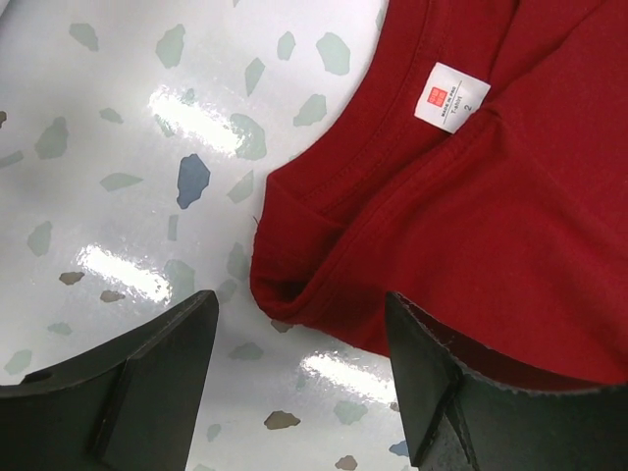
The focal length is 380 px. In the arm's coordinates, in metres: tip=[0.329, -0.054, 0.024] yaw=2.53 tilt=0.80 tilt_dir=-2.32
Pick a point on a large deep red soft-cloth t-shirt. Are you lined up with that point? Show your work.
Large deep red soft-cloth t-shirt: at (494, 221)
Where the gripper would land, going straight down: (298, 301)
Error right in the picture ≈ 0.087 m
Error up in the picture ≈ 0.031 m
Picture right, in the arm's axes = (cos(yaw), sin(yaw)) = (cos(2.53), sin(2.53)) = (-0.819, 0.574)
Picture up, in the arm's axes = (-sin(yaw), cos(yaw)) = (-0.574, -0.819)
Move = error right * picture right + error up * picture up = 0.087 * (-0.819, 0.574) + 0.031 * (-0.574, -0.819) = (-0.089, 0.025) m
Target = tip + move = (0.329, -0.054) + (-0.089, 0.025) = (0.240, -0.029) m
Length of the move = sqrt((-0.089)^2 + 0.025^2) = 0.092 m
Lined up (within 0.02 m)? 0.092 >= 0.02, so no
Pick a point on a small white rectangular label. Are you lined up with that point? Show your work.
Small white rectangular label: at (452, 95)
Where the gripper would land, going straight down: (298, 301)
Error right in the picture ≈ 0.067 m
Error up in the picture ≈ 0.086 m
Picture right, in the arm's axes = (cos(yaw), sin(yaw)) = (cos(2.53), sin(2.53)) = (-0.819, 0.574)
Picture up, in the arm's axes = (-sin(yaw), cos(yaw)) = (-0.574, -0.819)
Move = error right * picture right + error up * picture up = 0.067 * (-0.819, 0.574) + 0.086 * (-0.574, -0.819) = (-0.104, -0.032) m
Target = tip + move = (0.329, -0.054) + (-0.104, -0.032) = (0.225, -0.086) m
Length of the move = sqrt((-0.104)^2 + (-0.032)^2) = 0.109 m
Lined up (within 0.02 m)? 0.109 >= 0.02, so no
